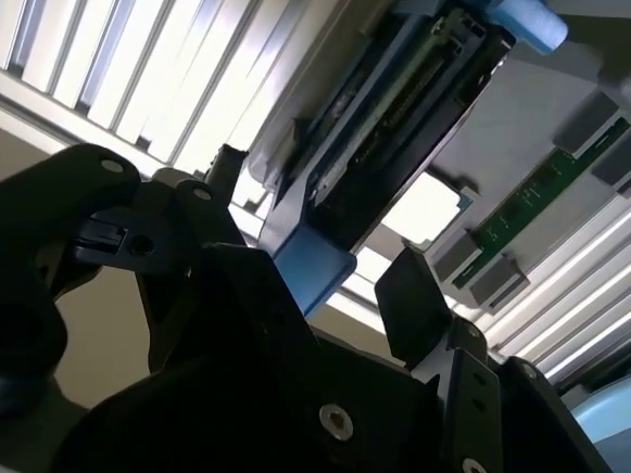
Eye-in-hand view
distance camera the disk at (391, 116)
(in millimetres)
111
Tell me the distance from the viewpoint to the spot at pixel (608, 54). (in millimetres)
127
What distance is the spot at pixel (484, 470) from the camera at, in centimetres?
7.0
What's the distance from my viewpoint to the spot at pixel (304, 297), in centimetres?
13.2
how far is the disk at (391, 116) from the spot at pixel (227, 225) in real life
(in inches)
2.0
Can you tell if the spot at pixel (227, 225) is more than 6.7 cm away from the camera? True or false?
true
